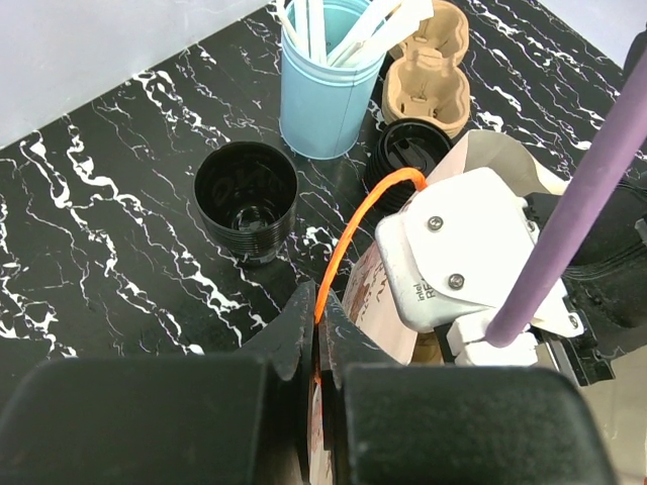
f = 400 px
Input: Out of the spot at 473,316 and the spot at 598,195, which is closer in?
Output: Between the spot at 598,195 and the spot at 473,316, the nearer to the camera turns out to be the spot at 598,195.
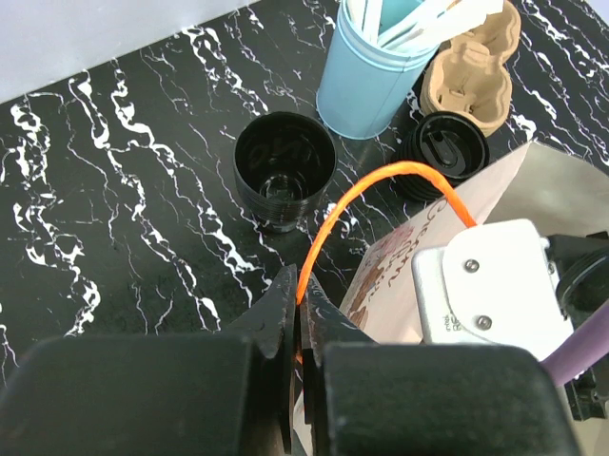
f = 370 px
Input: Out of the spot at 569,121 and the spot at 39,256, which is closer in?
Output: Between the spot at 39,256 and the spot at 569,121, the nearer to the camera turns out to be the spot at 39,256.
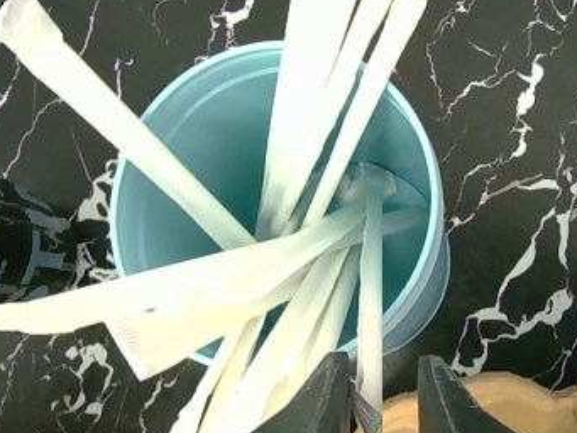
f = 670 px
Input: Out of the spot at 510,295 and the spot at 158,225, which is closer in?
Output: Between the spot at 158,225 and the spot at 510,295, the nearer to the camera turns out to be the spot at 158,225.
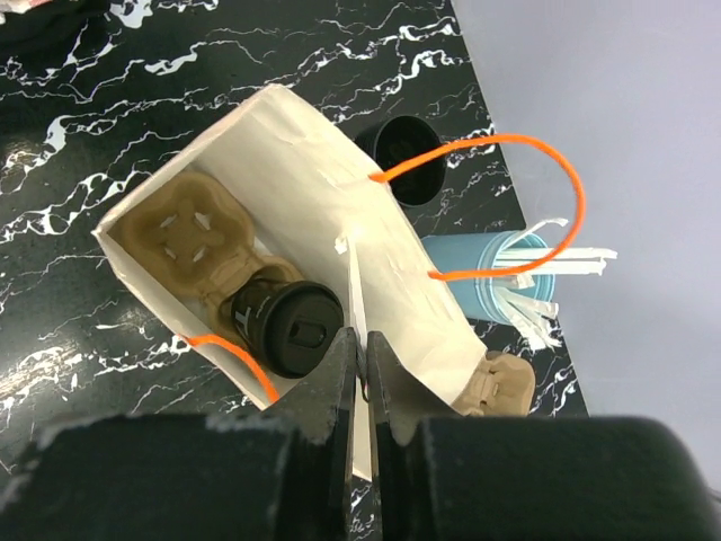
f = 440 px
Input: Out of the spot at 459,239 and the spot at 510,306, which is closer in?
Output: Between the spot at 510,306 and the spot at 459,239, the nearer to the camera turns out to be the spot at 510,306.
